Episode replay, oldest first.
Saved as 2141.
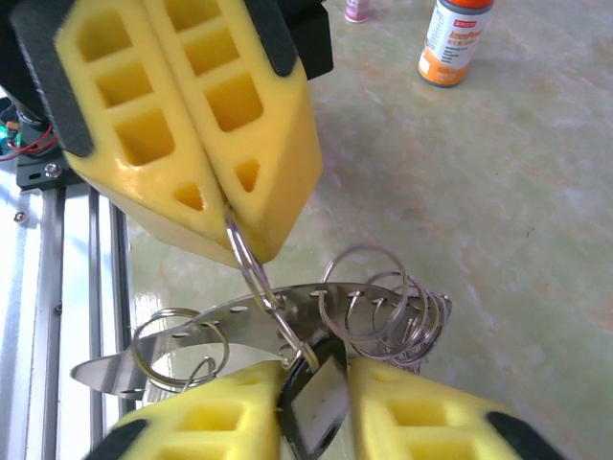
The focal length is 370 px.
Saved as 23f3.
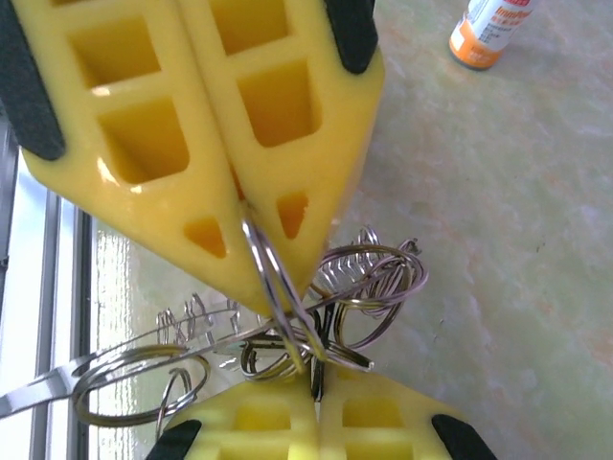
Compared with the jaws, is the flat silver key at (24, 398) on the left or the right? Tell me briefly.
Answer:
Left!
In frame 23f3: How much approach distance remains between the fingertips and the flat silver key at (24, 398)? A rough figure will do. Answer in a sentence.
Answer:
The flat silver key at (24, 398) is 8 centimeters ahead.
